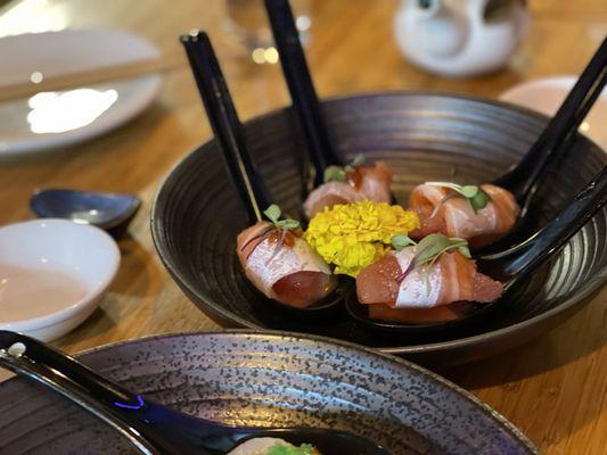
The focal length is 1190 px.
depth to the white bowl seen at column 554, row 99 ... 749 mm
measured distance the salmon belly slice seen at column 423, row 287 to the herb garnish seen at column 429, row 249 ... 17 mm
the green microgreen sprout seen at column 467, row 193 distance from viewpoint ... 570 mm
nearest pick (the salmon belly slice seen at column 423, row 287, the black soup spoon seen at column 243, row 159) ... The salmon belly slice
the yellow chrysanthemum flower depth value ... 545 mm
